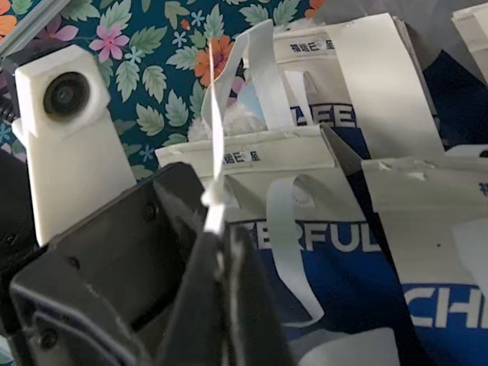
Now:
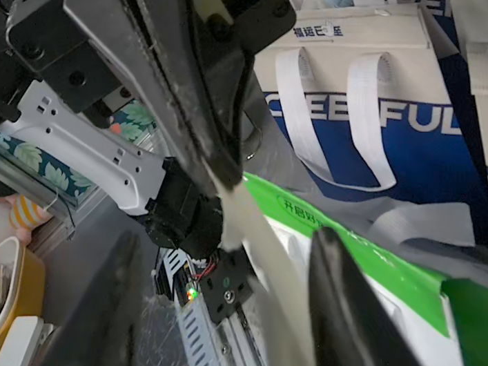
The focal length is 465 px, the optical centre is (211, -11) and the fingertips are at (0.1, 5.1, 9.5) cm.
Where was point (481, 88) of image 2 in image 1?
[381, 205]
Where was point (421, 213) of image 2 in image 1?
[343, 348]
